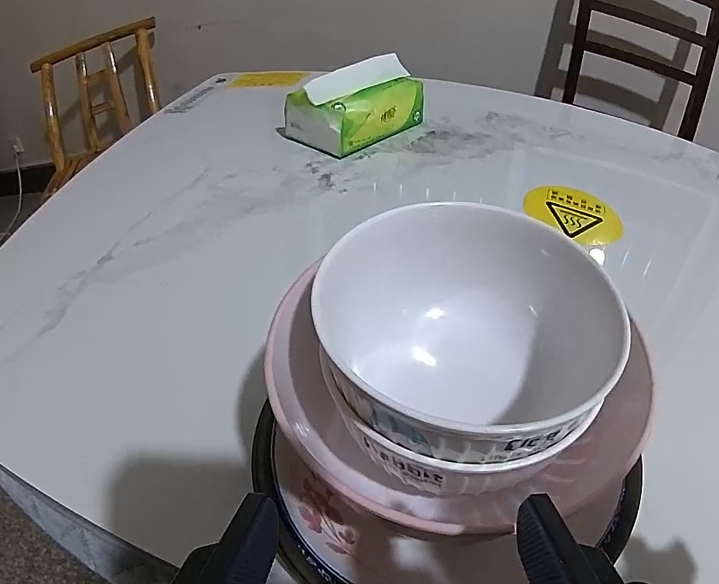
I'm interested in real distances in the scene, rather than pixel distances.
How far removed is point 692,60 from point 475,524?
4.328ft

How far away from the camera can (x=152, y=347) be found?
0.32 m

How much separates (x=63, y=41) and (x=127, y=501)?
1789mm

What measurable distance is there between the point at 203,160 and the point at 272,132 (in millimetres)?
91

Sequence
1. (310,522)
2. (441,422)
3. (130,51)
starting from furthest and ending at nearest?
1. (130,51)
2. (310,522)
3. (441,422)

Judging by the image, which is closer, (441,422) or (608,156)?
(441,422)

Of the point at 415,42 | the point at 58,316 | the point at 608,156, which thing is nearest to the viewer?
the point at 58,316

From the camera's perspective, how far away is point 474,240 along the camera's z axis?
20.6 centimetres

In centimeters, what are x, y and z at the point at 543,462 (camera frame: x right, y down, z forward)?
(6.0, 5.5, 14.1)

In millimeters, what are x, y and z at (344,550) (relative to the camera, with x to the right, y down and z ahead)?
(-8, 109, 181)

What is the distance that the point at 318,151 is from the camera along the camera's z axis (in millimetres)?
510

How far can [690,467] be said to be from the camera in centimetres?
22.5

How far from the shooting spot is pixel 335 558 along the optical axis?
0.17 meters

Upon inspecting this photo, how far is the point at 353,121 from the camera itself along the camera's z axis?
470 millimetres

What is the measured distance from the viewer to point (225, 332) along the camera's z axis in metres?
0.32

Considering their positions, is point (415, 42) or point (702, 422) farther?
point (415, 42)

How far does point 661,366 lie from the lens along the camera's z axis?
0.924 ft

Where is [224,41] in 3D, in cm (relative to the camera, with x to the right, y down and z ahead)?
(-40.5, -76.2, 124.5)

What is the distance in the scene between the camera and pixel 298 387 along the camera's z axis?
16.4 centimetres

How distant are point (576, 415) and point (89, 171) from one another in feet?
2.10

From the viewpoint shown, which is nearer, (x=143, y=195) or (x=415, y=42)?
(x=143, y=195)

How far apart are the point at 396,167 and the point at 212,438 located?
326 millimetres

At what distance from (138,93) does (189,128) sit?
96.9 cm
